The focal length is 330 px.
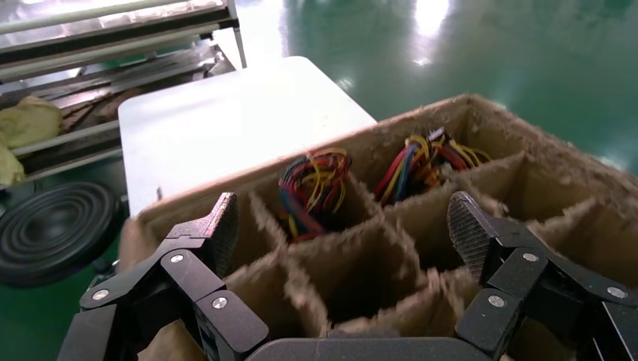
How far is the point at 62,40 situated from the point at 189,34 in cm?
37.3

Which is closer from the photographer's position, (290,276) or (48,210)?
(290,276)

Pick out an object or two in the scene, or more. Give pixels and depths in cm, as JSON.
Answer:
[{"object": "white table", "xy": [226, 113], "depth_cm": 87.5}]

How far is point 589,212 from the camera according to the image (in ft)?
0.970

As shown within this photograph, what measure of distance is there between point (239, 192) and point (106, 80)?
1.714 meters

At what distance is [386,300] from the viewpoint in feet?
1.074

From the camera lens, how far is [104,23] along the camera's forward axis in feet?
3.522

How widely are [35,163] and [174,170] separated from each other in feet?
2.795

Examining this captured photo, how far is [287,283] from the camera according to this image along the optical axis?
0.842ft

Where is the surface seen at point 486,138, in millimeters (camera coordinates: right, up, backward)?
(187, 51, -371)

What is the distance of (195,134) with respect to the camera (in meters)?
0.812

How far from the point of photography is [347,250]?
28.9cm

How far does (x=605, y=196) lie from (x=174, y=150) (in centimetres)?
77.6

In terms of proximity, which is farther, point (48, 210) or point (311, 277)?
point (48, 210)

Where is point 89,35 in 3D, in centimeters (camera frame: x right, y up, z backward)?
(-73.9, 47.1, -103.3)

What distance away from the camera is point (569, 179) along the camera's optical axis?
311 mm

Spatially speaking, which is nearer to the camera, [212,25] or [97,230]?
[97,230]

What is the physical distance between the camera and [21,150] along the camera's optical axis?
1134mm
